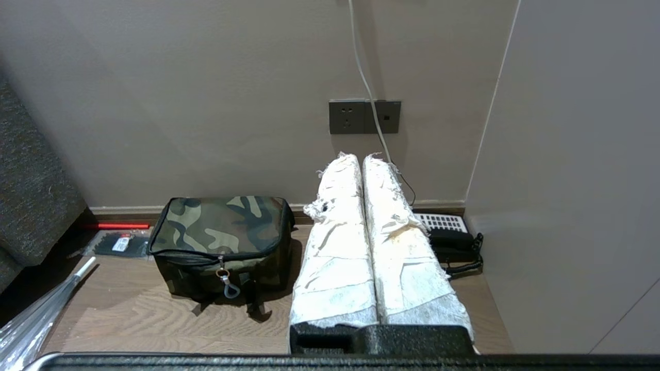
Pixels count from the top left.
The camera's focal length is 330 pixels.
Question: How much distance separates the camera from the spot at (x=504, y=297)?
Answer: 78.3 cm

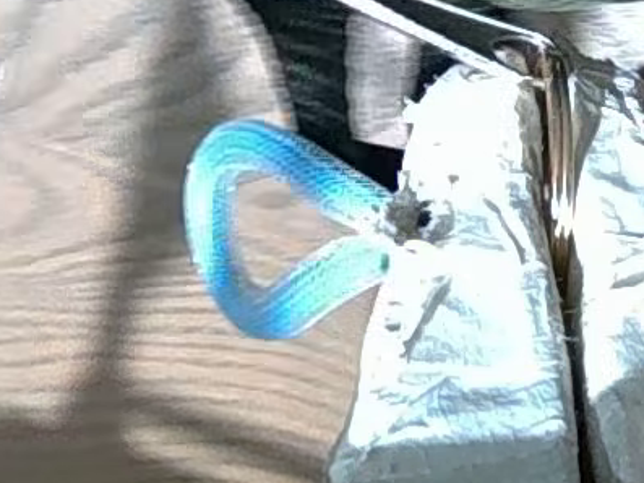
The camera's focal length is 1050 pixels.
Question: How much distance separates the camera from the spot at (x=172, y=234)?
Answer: 34.0 cm

